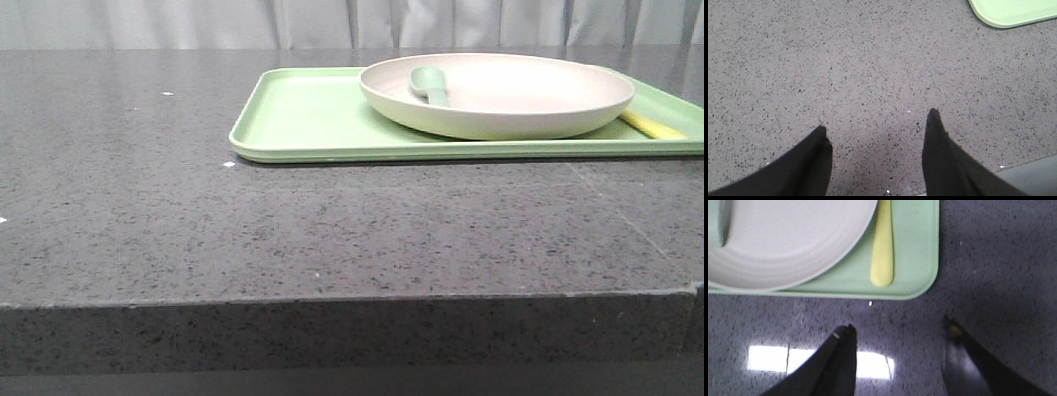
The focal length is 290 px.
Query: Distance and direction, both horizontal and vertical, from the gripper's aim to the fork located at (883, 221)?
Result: Left: 13 mm; up: 14 mm.
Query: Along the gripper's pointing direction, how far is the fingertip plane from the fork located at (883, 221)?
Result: 181 mm.
